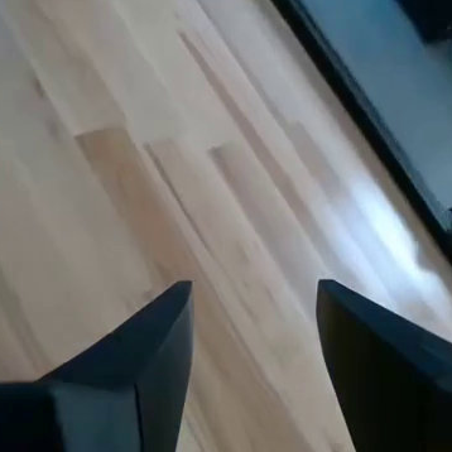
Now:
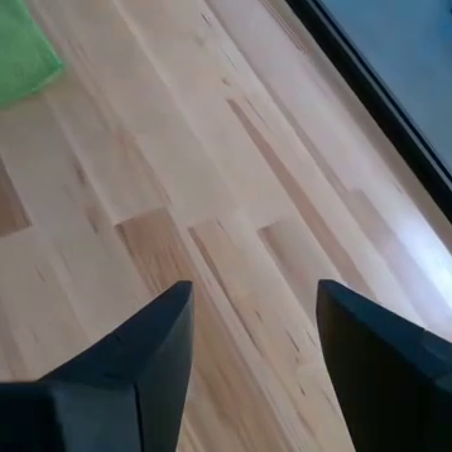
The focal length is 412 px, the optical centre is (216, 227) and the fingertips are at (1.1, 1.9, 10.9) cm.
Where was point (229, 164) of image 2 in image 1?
[180, 91]
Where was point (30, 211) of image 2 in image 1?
out of view
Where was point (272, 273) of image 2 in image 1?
[222, 190]
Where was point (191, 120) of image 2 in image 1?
[145, 49]
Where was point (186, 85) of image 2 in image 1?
[140, 16]
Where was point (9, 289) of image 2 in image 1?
out of view
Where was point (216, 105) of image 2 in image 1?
[169, 38]
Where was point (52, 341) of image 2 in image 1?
[21, 238]
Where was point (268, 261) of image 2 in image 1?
[217, 178]
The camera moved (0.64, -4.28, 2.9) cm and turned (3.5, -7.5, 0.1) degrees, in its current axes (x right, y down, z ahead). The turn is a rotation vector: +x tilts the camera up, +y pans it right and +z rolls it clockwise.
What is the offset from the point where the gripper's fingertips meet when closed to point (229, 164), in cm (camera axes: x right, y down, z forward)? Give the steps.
Match in image 1: (180, 91)
Lens distortion: small
Corrected for the turn = (180, 91) rotated by (-3.5, 7.5, -0.1) degrees = (234, 119)
Disparity in y = 119 − 164 = -45 px
Pixels from centre = 119 − 227 = -108 px
Depth = (focal length × move down − pixels from centre × move ahead) ÷ disparity = (412 × (-4.28) − (-108) × 2.9) ÷ (-45) = (-1763.36 − (-313.2)) ÷ (-45) = -1450.16 ÷ (-45) = 32.2 cm
Right of the camera = (x − centre x) × depth ÷ focal length = (229 − 216) × 32.2 ÷ 412 = 1.0 cm
Down from the camera = (y − centre y) × depth ÷ focal length = (164 − 227) × 32.2 ÷ 412 = -4.9 cm
Offset = (right, down, depth) − fingertips = (1.0, -4.9, 32.2) − (1.1, 1.9, 10.9) = (-0.1, -6.8, 21.3) cm
Between the fingers? no
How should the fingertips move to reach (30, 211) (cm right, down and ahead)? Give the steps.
Match in image 1: out of view, so can't triangulate
Depth ≈ 25.2 cm
Right of the camera = (x − centre x) × depth ÷ focal length = (30 − 216) × 25.2 ÷ 412 = -11.4 cm
Down from the camera = (y − centre y) × depth ÷ focal length = (211 − 227) × 25.2 ÷ 412 = -1.0 cm
Offset = (right, down, depth) − fingertips = (-11.4, -1.0, 25.2) − (1.1, 1.9, 10.9) = (-12.5, -2.9, 14.3) cm
Between the fingers? no
